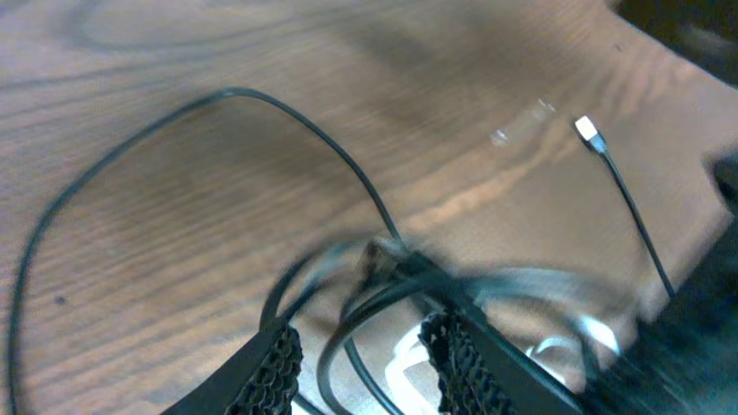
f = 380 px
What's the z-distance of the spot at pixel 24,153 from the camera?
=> Around 22.5 centimetres.
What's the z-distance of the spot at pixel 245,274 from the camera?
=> Around 24.2 centimetres.
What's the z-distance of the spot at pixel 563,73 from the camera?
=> Around 37.1 centimetres.
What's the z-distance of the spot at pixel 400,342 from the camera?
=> Around 25.7 centimetres.
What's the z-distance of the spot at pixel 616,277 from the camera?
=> Around 32.4 centimetres.
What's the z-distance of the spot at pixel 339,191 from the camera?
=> Around 27.4 centimetres.
